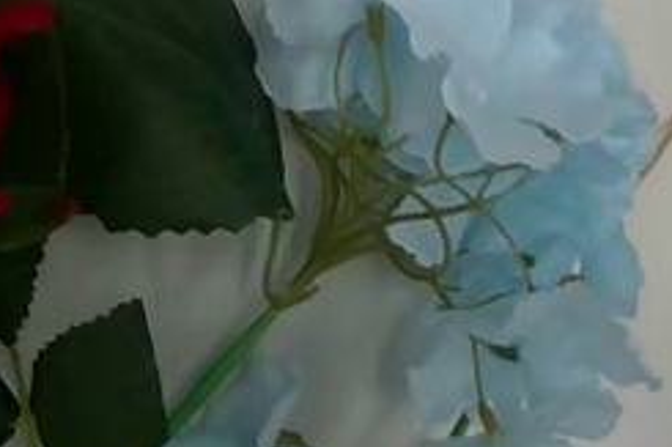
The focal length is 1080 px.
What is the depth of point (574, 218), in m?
0.275
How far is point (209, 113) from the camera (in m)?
0.235
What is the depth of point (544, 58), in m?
0.240
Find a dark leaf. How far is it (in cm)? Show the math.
Position in the image: (105, 393)
Opposite edges: (31, 407), (156, 375)
Span in the image = sqrt((156 - 31)^2 + (407 - 375)^2) = 129 px
True span: about 2.9 cm
Depth = focal length * true span / span in the image = 1080 * 2.9 / 129 = 24.3 cm
